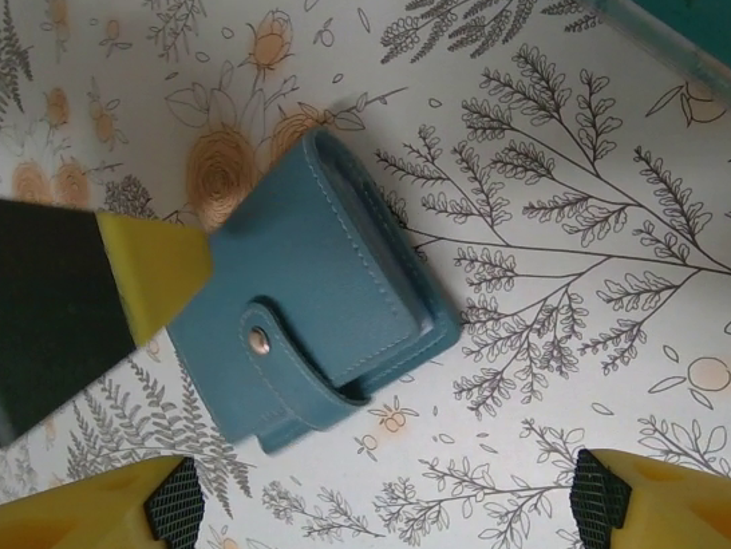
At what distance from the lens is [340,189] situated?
0.506 ft

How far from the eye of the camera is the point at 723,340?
0.401ft

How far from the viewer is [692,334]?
12.6cm

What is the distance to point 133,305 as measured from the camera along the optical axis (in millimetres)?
130

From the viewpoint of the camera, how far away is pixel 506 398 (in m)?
0.15

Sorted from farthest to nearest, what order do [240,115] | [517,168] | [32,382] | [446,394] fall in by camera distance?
[240,115] → [446,394] → [517,168] → [32,382]

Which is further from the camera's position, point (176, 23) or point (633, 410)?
point (176, 23)

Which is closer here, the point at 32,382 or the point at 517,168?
the point at 32,382

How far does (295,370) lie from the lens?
168 mm

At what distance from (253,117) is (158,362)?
4.94 inches

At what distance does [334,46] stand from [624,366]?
129 millimetres

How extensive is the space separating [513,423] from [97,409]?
0.23m

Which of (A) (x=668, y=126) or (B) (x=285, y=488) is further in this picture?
(B) (x=285, y=488)

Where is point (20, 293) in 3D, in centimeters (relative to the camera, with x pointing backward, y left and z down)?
(-11.7, 7.7, 0.4)

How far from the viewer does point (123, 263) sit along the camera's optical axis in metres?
0.13

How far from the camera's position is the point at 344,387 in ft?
0.55

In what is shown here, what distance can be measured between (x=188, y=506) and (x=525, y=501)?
0.354ft

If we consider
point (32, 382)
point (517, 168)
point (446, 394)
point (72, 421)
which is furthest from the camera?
point (72, 421)

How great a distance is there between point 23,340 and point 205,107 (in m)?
0.12

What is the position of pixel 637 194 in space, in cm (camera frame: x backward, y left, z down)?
(-12.8, -6.8, -2.0)

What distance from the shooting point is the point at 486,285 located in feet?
0.50

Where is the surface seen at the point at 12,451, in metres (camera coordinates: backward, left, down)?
(-0.350, 0.235, 0.118)

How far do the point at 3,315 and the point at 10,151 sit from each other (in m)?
0.22
